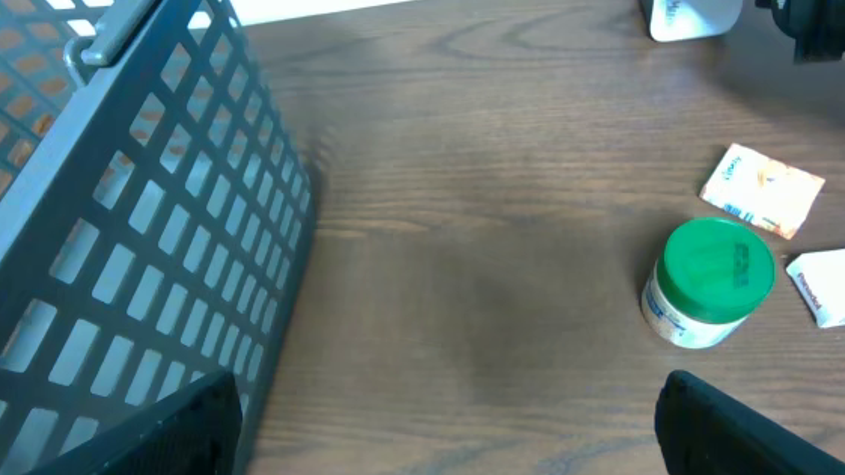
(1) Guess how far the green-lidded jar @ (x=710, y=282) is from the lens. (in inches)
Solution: 12.0
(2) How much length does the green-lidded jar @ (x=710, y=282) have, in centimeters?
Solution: 9.4
